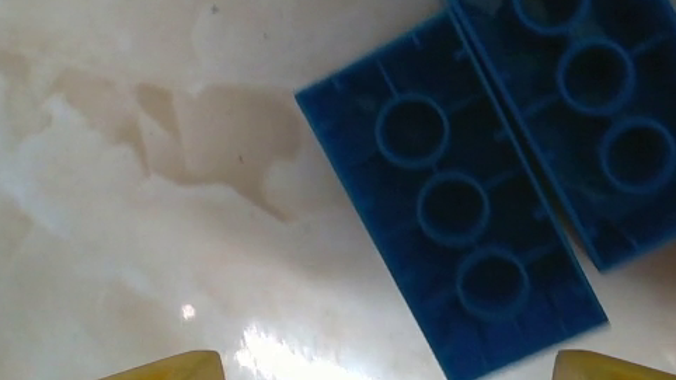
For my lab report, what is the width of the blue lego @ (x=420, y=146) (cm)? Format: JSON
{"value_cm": 3.1}
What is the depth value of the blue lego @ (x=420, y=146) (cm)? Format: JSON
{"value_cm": 10.4}
